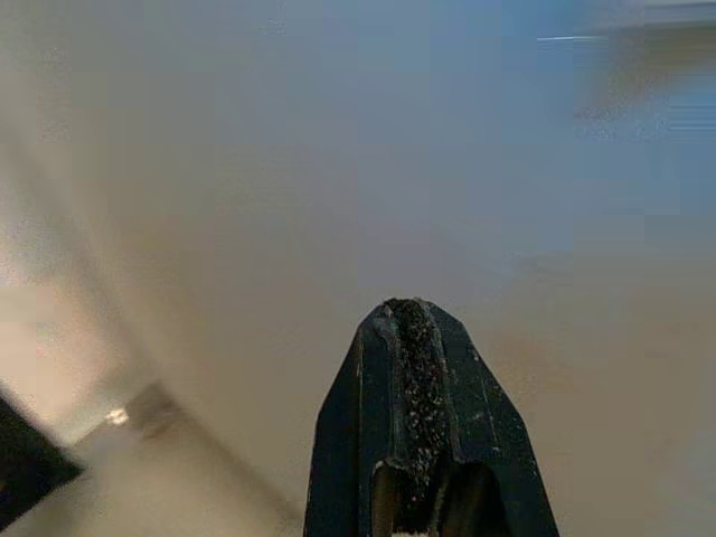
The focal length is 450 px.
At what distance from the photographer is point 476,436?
0.228 feet

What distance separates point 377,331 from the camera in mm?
89

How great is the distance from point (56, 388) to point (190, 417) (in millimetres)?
243

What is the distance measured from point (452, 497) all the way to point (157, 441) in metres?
0.978

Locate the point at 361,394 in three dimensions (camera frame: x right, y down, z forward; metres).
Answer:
(0.001, 0.021, 0.076)

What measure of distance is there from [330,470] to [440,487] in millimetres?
17

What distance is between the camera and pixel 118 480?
0.859m

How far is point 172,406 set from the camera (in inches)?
37.05

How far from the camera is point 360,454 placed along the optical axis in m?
0.067

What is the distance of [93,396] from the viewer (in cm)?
83.9

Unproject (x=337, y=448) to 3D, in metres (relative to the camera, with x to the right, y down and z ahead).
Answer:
(-0.003, 0.028, 0.070)

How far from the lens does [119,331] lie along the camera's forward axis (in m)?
0.828

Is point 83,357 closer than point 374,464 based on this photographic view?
No

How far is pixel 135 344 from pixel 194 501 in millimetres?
309

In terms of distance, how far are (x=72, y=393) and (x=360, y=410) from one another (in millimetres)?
917

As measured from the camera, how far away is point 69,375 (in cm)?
79.8

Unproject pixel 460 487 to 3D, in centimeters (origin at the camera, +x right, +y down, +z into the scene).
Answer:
(1.6, 3.3, 6.9)

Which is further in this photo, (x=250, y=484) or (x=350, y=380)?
(x=250, y=484)

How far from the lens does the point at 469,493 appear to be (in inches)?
2.71

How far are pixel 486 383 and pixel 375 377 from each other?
0.019 m
